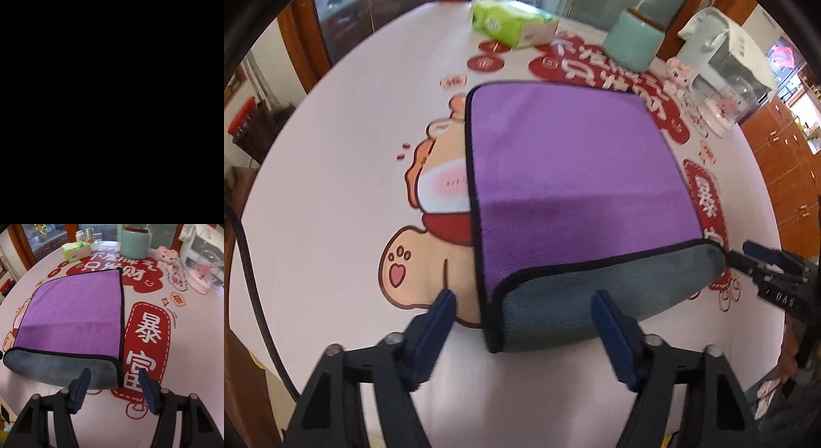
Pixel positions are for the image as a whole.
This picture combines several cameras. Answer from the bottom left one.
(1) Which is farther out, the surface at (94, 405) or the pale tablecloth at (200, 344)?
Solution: the pale tablecloth at (200, 344)
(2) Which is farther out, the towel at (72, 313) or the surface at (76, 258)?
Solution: the surface at (76, 258)
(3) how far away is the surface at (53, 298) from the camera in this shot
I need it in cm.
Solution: 24.6 centimetres
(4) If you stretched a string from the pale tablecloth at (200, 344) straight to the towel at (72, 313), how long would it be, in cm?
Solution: 31.2 centimetres
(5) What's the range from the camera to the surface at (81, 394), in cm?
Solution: 7.9 centimetres
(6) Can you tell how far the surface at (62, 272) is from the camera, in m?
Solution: 0.311 metres
